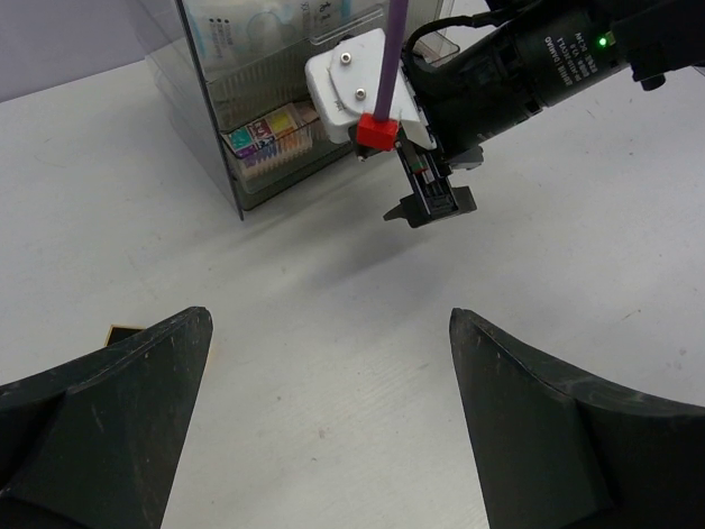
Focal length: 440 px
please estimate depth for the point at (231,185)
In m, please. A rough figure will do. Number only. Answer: 0.40
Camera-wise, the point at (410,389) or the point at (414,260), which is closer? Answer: point at (410,389)
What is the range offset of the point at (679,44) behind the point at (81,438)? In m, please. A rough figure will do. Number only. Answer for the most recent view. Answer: 0.12
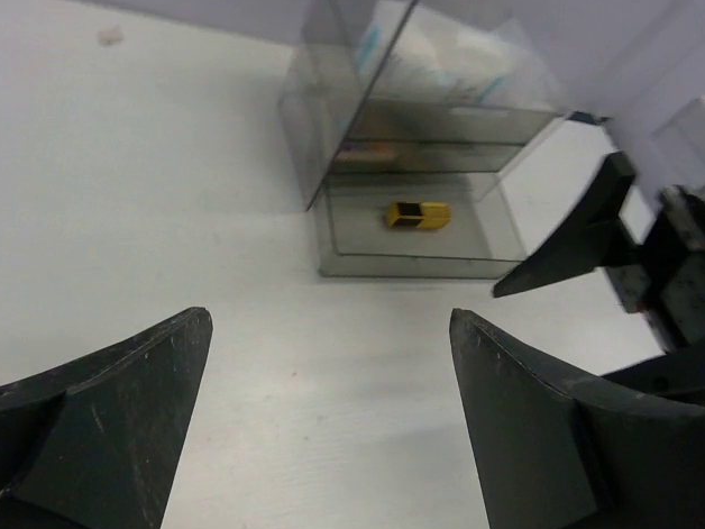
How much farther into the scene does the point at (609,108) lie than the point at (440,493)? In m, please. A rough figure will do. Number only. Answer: 0.48
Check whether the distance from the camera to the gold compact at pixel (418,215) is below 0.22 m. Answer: no
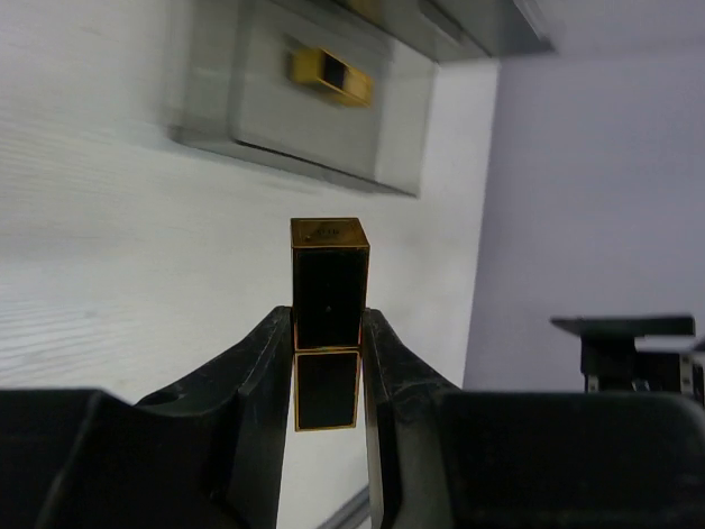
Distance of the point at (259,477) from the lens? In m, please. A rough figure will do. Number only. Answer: 0.09
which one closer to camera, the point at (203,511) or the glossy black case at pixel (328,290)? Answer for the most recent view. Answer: point at (203,511)
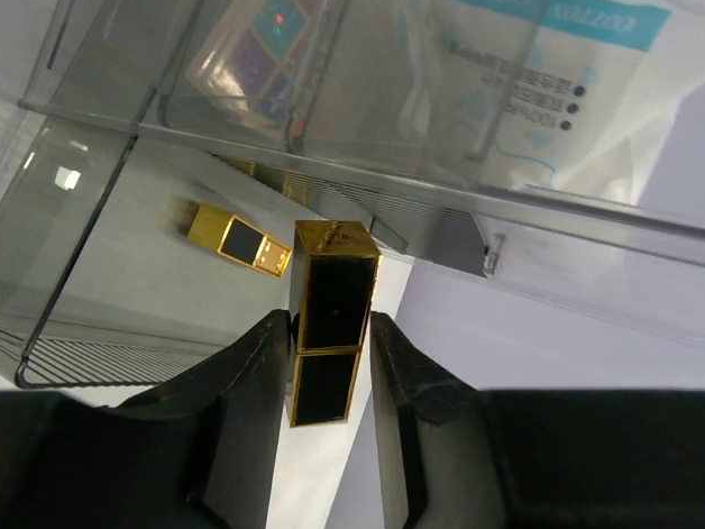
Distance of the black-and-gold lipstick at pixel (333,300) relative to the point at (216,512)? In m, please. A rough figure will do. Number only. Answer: 0.07
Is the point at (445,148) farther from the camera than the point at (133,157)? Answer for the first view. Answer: no
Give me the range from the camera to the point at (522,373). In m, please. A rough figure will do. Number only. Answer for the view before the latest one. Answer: 0.81
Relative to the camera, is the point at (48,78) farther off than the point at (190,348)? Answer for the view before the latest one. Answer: no
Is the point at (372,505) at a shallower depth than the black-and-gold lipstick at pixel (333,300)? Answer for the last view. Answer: no
